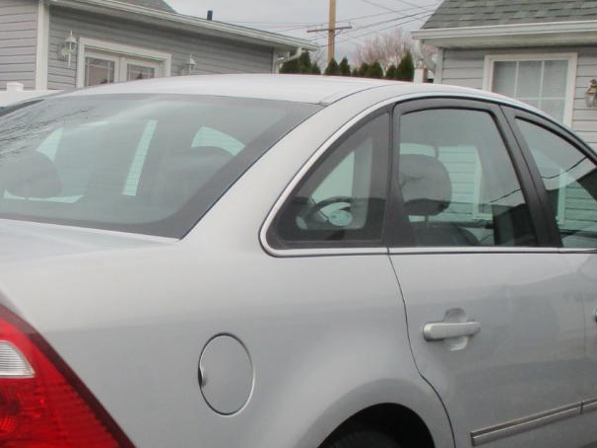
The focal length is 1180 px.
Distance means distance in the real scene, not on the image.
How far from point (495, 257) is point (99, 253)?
1454 mm

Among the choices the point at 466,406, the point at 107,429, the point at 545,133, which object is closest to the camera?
the point at 107,429

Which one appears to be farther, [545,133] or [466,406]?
[545,133]

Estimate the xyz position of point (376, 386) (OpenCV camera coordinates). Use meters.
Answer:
(0.18, 0.38, 2.78)

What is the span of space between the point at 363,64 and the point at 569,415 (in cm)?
2011

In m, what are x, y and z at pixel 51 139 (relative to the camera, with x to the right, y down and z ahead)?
(-0.69, -0.24, 3.27)

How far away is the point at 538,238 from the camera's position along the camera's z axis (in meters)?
3.77

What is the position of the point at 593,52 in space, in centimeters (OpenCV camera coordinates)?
(300, -175, 1281)

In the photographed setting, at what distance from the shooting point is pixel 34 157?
3.17 metres

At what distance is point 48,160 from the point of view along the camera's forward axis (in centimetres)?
313

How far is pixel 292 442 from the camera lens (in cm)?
250

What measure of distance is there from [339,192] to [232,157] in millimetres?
297

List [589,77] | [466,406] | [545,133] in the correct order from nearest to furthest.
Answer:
[466,406], [545,133], [589,77]

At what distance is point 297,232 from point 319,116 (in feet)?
1.39

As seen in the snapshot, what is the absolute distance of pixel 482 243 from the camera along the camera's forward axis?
348 centimetres

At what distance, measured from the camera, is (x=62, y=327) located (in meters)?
2.15

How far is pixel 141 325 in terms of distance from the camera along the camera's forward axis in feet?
7.46

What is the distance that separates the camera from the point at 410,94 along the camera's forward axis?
11.4ft

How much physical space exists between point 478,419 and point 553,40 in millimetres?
10136

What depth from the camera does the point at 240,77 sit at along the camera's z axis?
365cm

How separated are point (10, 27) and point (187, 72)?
3443 millimetres

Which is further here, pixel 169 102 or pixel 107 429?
pixel 169 102
